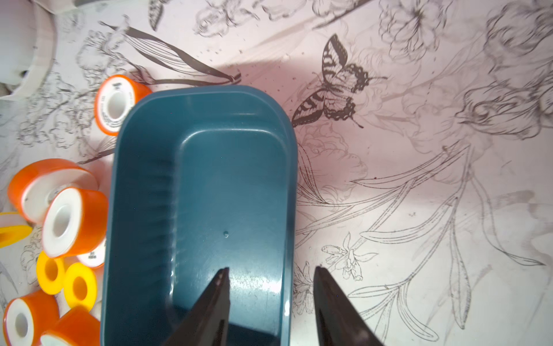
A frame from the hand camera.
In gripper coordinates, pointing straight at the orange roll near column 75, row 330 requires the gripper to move down.
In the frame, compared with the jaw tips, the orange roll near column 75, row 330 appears lower.
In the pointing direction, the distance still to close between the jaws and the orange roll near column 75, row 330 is 6 centimeters.
